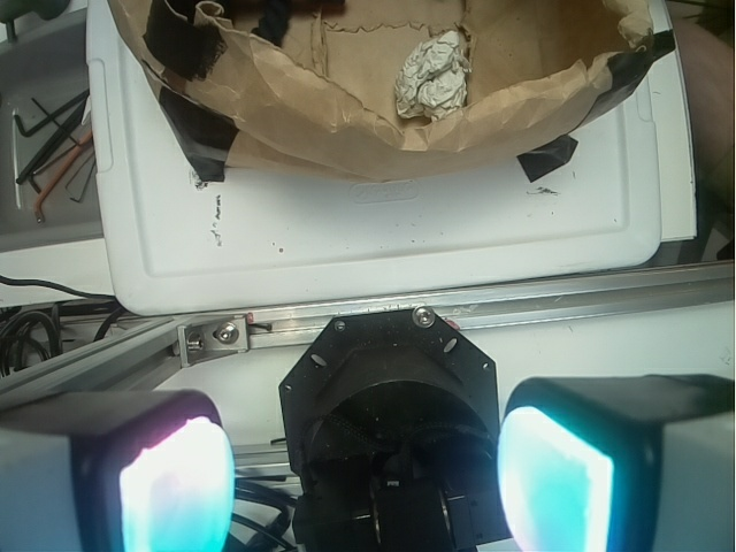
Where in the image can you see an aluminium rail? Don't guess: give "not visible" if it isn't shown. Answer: (460,305)
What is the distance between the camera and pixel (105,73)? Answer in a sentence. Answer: Measured from the camera, pixel (105,73) is 28.5cm away.
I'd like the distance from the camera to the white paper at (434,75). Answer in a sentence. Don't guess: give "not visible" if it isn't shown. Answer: The white paper at (434,75) is at a depth of 24.1cm.
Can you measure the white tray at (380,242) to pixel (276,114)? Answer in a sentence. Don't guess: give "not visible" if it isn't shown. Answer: The 3D distance between the white tray at (380,242) and pixel (276,114) comes to 14.3cm.
